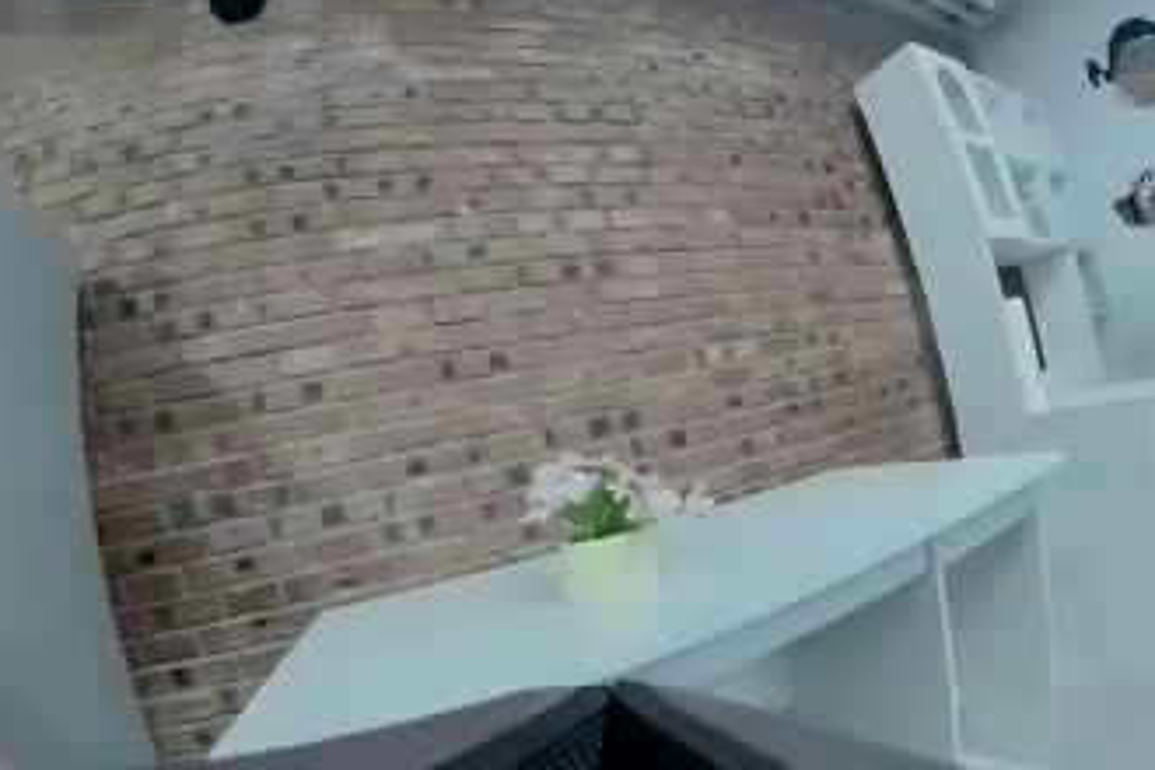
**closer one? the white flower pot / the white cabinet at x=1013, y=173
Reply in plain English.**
The nearer one is the white flower pot.

